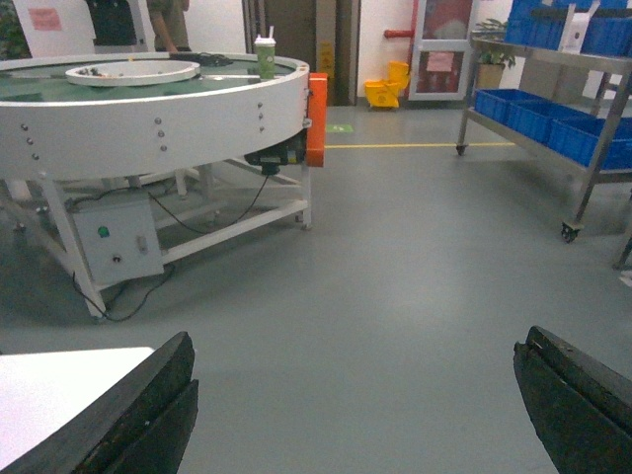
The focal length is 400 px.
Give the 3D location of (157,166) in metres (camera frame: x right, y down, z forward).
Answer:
(-0.557, -0.271, 1.326)

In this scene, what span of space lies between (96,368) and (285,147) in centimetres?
157.6

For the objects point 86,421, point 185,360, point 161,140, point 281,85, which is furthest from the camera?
point 281,85

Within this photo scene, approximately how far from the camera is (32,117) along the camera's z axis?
117.5 centimetres

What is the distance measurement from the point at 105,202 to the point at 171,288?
1.703 feet

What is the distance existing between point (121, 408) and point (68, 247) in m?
1.584

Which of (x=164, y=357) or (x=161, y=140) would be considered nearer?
(x=164, y=357)

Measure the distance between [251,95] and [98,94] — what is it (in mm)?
613

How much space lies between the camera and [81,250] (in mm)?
1425

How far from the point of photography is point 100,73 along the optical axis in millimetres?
2006

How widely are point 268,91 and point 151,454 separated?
61.94 inches

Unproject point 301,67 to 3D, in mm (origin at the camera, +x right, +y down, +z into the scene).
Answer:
(-113, -872, 1924)

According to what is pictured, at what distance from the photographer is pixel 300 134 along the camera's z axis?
188.3 centimetres

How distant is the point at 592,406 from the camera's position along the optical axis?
0.258 ft

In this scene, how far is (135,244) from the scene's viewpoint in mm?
1494

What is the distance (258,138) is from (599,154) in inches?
64.09

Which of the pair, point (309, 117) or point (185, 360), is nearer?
point (185, 360)

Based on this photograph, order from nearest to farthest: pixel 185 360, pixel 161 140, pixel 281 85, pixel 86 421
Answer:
pixel 86 421, pixel 185 360, pixel 161 140, pixel 281 85

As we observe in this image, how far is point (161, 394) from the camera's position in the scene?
0.082 metres

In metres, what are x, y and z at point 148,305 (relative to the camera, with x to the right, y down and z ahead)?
(-0.748, 0.246, 1.693)

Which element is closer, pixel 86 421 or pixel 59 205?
pixel 86 421

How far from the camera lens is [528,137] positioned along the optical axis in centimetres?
250.7

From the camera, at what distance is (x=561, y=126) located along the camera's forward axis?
2213mm
